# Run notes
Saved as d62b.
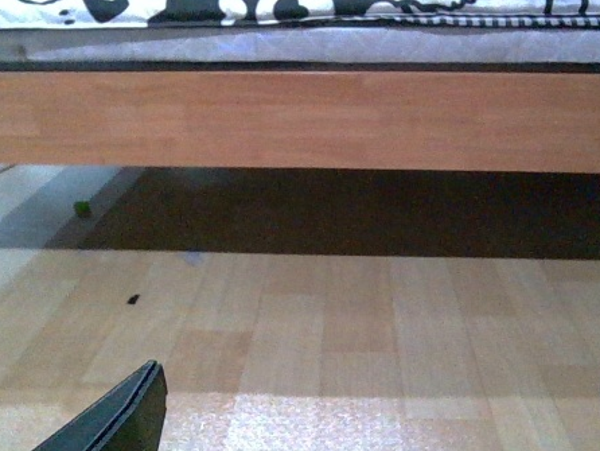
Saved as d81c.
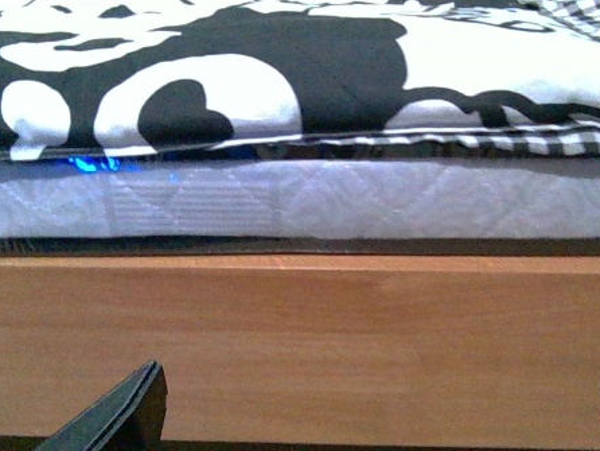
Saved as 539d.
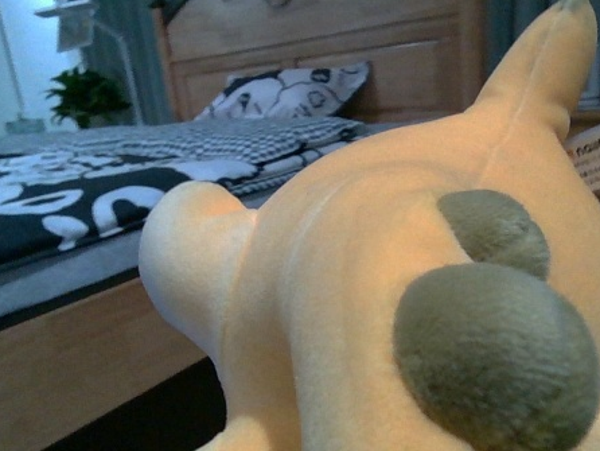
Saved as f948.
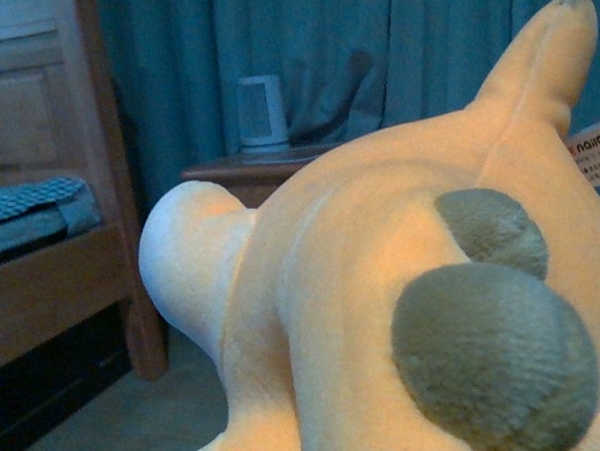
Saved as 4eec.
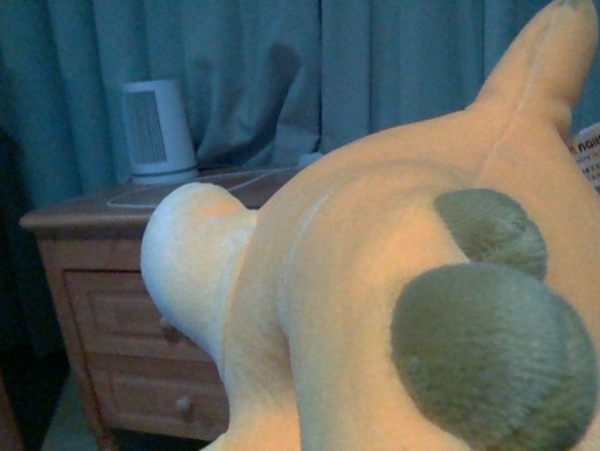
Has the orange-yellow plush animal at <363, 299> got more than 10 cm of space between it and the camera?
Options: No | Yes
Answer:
No
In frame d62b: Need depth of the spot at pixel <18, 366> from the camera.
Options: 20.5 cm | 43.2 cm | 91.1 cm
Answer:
91.1 cm
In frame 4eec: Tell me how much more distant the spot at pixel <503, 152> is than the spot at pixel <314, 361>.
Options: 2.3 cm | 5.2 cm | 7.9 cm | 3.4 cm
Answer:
7.9 cm
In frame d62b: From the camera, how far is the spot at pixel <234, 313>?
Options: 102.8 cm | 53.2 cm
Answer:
102.8 cm
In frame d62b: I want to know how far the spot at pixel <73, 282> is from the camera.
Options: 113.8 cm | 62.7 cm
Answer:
113.8 cm
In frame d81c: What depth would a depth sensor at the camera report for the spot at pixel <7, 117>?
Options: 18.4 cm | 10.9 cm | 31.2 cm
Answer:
31.2 cm
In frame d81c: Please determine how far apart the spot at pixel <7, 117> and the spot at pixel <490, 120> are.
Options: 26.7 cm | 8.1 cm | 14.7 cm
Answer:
26.7 cm
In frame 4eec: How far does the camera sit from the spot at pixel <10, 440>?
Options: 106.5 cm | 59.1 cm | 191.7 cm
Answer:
106.5 cm
